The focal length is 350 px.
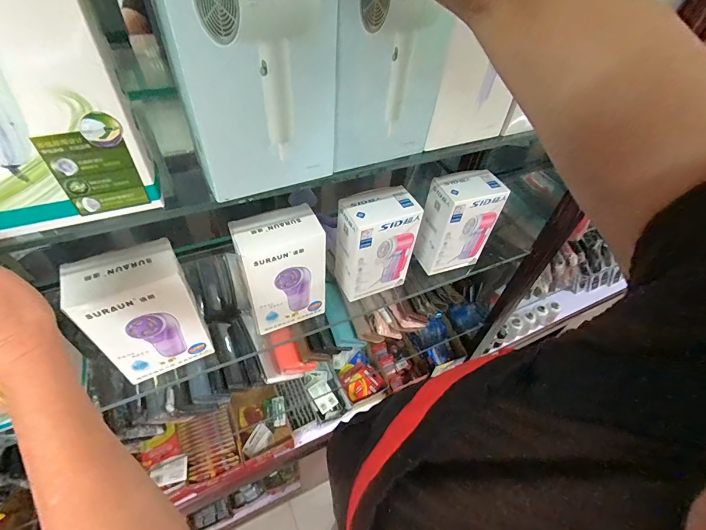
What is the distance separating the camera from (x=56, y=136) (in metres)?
0.246

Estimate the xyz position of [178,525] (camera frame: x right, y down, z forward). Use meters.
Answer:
(-0.127, 0.190, 0.252)

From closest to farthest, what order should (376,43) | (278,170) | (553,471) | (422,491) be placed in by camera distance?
1. (553,471)
2. (422,491)
3. (376,43)
4. (278,170)

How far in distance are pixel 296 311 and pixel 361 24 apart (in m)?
0.404

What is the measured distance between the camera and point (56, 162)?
0.258 m

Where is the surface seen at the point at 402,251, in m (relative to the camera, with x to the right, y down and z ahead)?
(0.085, -0.022, 0.588)

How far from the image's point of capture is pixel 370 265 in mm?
577

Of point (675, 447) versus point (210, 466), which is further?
point (210, 466)

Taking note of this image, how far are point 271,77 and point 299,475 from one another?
4.687 ft

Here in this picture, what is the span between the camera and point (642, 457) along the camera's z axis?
0.511ft

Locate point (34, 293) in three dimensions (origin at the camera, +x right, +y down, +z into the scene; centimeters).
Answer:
(-24.7, 2.2, 26.8)

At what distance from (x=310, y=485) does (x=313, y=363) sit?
78.3cm

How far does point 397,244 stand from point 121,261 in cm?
38.1

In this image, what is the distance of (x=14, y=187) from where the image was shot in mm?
257

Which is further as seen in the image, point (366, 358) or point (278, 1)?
point (366, 358)

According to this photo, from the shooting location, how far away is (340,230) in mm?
562

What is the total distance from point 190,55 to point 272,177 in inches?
4.80

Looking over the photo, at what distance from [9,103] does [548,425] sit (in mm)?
384

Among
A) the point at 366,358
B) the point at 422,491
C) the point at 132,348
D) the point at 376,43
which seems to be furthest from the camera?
the point at 366,358

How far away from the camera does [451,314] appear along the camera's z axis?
116.4cm

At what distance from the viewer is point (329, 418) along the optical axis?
1.021 metres

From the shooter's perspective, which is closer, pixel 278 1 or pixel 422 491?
pixel 422 491

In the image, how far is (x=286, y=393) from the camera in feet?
3.372
